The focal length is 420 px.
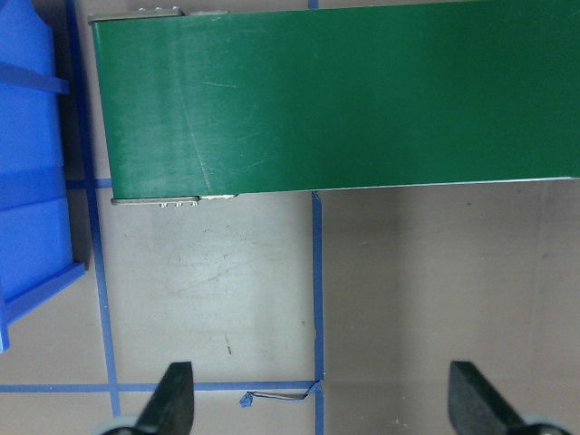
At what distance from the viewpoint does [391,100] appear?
359mm

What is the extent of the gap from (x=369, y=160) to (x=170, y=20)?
0.20 metres

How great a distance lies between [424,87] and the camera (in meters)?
0.36

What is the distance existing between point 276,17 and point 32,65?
0.23 m

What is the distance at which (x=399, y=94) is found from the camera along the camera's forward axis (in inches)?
14.11

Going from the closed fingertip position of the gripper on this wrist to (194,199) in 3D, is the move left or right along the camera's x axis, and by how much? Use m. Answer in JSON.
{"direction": "left", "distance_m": 0.100}

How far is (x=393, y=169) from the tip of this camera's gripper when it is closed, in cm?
24.4

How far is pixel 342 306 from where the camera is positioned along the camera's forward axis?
1.537ft

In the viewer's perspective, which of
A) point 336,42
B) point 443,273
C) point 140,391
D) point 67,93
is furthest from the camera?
point 140,391

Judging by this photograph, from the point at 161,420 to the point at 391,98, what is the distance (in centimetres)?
31.6

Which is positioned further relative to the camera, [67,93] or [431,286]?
[431,286]

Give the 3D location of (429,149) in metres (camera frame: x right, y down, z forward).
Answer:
(0.119, -0.060, 0.366)

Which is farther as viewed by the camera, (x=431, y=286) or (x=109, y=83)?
(x=431, y=286)

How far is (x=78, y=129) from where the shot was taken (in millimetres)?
436

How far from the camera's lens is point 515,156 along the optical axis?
36.6 cm

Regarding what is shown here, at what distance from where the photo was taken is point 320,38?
35.1cm

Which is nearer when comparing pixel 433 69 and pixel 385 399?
pixel 433 69

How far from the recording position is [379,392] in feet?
1.60

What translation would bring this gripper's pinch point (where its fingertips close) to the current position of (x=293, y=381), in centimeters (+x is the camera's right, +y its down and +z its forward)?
(-1.2, 13.0, 32.5)

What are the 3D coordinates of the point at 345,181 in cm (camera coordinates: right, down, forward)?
(4.7, -3.3, 37.1)

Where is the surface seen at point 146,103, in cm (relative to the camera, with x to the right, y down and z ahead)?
(-12.6, -10.0, 36.3)

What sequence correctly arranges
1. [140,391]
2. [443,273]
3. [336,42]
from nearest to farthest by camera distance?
1. [336,42]
2. [443,273]
3. [140,391]

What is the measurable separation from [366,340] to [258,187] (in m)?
0.23

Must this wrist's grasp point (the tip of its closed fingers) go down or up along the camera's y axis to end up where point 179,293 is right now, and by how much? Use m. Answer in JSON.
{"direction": "down", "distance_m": 0.025}

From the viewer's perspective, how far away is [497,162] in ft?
1.21

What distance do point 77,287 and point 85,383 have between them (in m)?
0.12

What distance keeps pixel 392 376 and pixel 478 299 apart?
131 mm
